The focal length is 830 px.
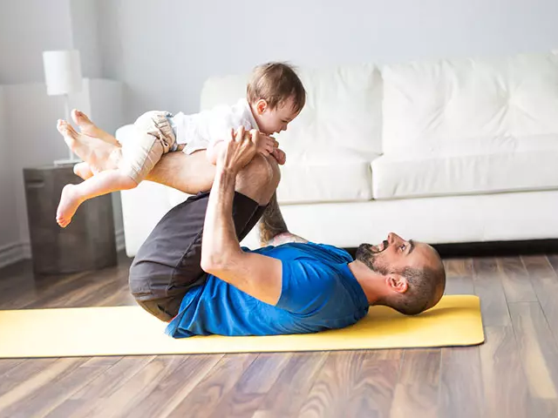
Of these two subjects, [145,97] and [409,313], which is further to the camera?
[145,97]

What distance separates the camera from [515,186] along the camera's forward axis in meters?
3.74

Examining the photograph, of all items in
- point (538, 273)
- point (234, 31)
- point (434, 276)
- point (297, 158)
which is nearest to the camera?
point (434, 276)

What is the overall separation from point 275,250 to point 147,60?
114 inches

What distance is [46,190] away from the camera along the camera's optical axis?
4169 mm

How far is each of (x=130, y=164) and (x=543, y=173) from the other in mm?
2008

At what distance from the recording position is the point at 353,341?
2.47m

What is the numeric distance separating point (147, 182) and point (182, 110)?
1.14 m

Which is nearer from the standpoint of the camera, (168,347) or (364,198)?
(168,347)

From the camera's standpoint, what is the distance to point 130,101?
206 inches

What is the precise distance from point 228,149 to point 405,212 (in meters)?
1.59

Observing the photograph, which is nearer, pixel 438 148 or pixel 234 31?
pixel 438 148

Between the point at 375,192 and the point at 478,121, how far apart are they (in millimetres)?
817

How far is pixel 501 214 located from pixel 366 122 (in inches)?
38.2

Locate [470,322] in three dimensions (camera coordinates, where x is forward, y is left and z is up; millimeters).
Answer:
(2613, -604, -359)

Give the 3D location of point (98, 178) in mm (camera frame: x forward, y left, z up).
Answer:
(2590, 566, 94)

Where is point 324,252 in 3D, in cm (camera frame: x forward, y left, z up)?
(267, -15, -14)

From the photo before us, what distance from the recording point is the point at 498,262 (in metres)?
3.75

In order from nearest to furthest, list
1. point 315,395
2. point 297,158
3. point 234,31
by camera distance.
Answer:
1. point 315,395
2. point 297,158
3. point 234,31

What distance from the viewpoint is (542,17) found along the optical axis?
15.5ft

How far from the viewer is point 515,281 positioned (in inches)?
130

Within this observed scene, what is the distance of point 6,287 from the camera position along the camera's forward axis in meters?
3.86

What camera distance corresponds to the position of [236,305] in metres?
2.55
